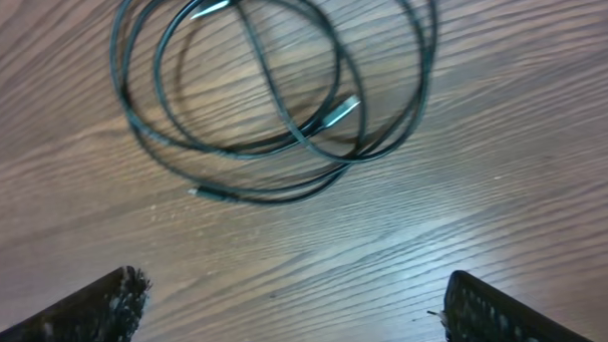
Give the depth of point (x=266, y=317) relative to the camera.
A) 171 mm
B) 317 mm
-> B
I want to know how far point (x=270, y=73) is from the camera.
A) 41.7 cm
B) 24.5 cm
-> B
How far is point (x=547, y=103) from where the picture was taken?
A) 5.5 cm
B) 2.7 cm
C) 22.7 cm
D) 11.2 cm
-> C
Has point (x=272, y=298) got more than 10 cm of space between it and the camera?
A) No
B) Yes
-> B
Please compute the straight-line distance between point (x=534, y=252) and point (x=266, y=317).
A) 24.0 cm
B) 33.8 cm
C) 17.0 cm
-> A
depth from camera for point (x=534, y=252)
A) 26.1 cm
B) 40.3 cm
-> A
